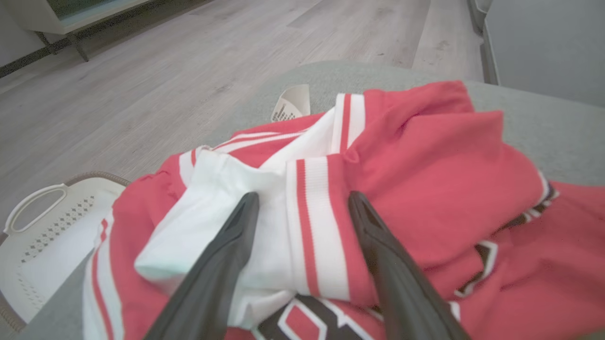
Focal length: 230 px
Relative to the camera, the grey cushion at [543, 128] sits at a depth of 0.193 m.
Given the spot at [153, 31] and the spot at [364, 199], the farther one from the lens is the spot at [153, 31].
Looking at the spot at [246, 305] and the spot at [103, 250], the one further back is the spot at [103, 250].
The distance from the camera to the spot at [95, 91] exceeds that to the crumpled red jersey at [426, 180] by 0.828 m.
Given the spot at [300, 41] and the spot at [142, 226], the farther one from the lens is the spot at [300, 41].
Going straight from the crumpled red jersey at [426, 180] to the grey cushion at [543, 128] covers 0.180 m.
